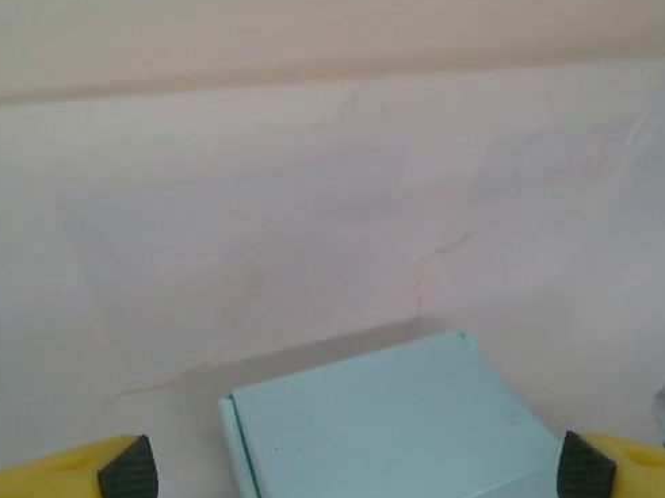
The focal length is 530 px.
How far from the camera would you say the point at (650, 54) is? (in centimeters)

68.7

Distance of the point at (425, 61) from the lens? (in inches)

22.9

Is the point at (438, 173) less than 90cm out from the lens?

yes

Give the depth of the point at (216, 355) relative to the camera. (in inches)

13.5

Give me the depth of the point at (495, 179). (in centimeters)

48.2

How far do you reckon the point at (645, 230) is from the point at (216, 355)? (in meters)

0.384

